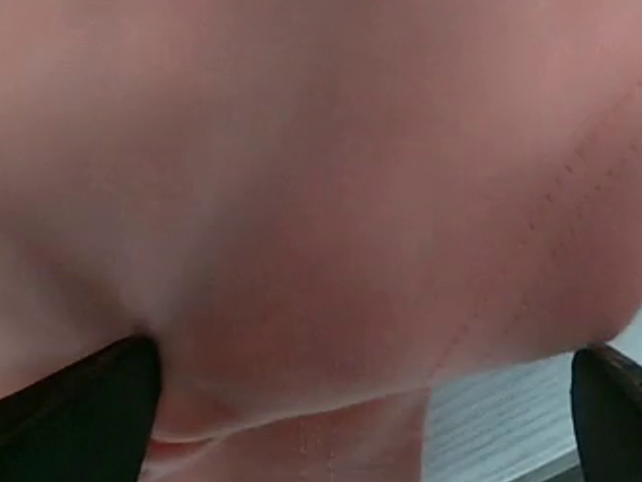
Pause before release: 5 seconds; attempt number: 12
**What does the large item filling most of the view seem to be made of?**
It seems to be made of soft fabric.

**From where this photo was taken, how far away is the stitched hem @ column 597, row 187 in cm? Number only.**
14.1

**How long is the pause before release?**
The pause before release is 5 seconds.

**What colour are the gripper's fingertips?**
Black or very dark

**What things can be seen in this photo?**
A piece of pink cloth with stitching, two dark gripper fingers and a pale, streaked surface can be seen.

